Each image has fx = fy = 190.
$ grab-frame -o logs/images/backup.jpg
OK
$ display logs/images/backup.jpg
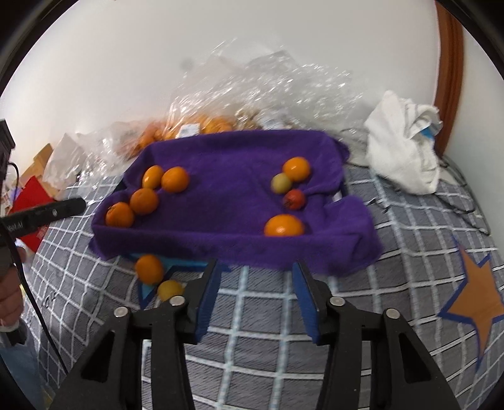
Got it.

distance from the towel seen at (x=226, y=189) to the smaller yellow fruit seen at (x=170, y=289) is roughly 150 millimetres
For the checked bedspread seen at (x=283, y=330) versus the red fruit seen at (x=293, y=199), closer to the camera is the checked bedspread.
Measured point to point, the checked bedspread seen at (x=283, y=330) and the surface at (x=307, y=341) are 23 millimetres apart.
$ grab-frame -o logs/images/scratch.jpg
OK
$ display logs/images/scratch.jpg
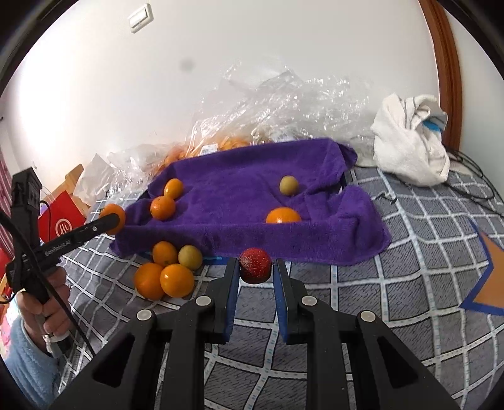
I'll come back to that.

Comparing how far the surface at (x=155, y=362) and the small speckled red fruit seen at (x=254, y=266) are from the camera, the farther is the small speckled red fruit seen at (x=254, y=266).
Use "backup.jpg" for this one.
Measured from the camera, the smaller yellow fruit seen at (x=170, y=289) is 155 millimetres away.
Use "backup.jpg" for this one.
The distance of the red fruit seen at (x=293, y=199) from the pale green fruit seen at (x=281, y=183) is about 31 millimetres.
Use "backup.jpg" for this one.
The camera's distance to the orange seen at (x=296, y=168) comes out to 236 millimetres.
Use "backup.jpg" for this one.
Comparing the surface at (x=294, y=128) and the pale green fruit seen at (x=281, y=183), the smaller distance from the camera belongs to the pale green fruit seen at (x=281, y=183).
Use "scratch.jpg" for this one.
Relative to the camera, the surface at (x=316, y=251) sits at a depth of 163 millimetres.
